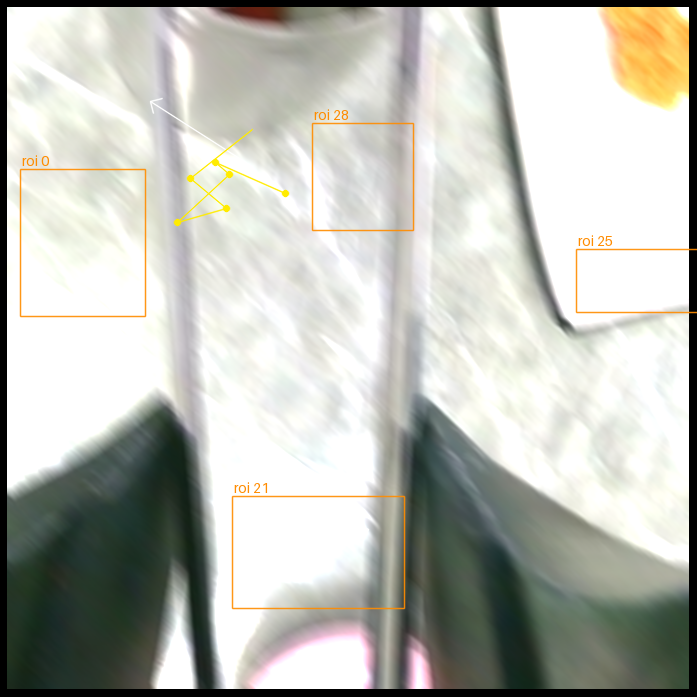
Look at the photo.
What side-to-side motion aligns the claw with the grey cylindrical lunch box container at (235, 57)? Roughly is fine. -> Left by 2 centimeters
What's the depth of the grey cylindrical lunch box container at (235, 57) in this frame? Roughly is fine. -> 21 centimeters
